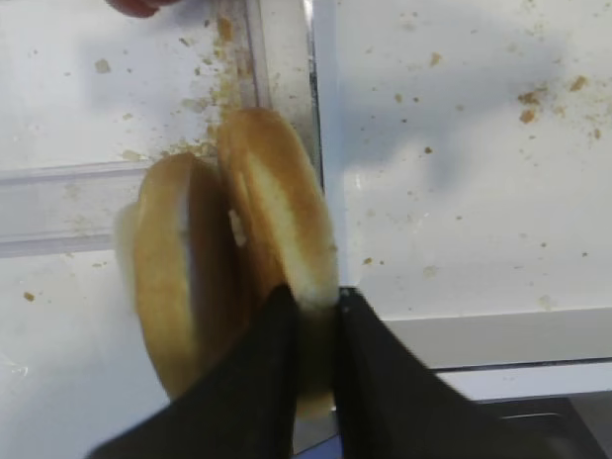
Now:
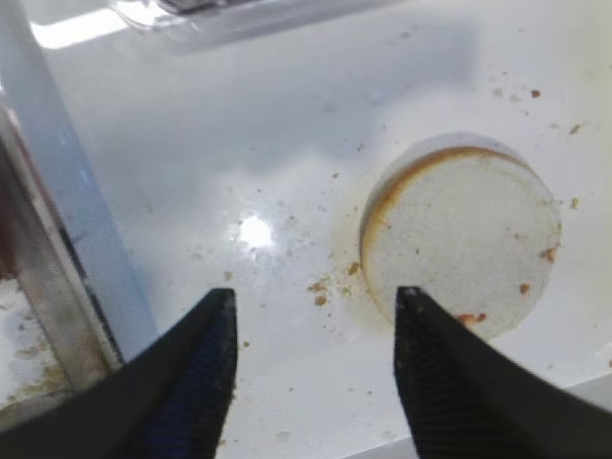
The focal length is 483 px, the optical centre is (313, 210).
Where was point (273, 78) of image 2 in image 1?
out of view
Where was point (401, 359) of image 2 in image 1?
on the gripper
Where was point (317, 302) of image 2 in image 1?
[523, 117]
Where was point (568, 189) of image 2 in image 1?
out of view
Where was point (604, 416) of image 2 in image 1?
on the gripper
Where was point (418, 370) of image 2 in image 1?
on the gripper
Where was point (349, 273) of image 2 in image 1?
[571, 89]
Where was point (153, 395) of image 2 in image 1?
on the gripper
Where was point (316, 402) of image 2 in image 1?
[482, 241]
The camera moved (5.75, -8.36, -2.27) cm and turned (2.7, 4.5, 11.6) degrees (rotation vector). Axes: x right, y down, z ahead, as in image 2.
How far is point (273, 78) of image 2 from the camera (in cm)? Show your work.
Same point in image 1: out of view, so can't triangulate
Depth by eye ≈ 18.9 cm
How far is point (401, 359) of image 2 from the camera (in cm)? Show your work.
Same point in image 1: it moves with the camera, so can't triangulate
Depth by eye ≈ 11.2 cm
